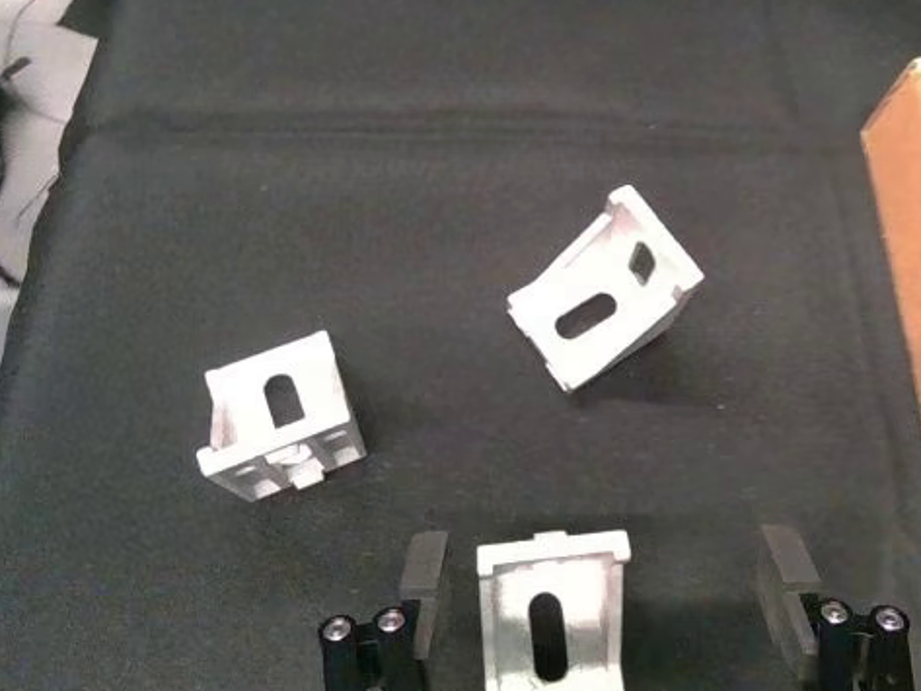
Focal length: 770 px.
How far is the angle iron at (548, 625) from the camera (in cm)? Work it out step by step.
Physical span ≈ 3.4 cm
Endpoints: (483, 630), (619, 621)
Apparent span = sqrt((619 - 483)^2 + (630 - 621)^2) = 136 px
Depth = focal length * physical span / apparent span = 770 * 3.4 / 136 = 19.2 cm
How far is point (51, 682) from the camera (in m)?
0.188
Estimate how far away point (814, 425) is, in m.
0.235
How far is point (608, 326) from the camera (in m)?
0.233
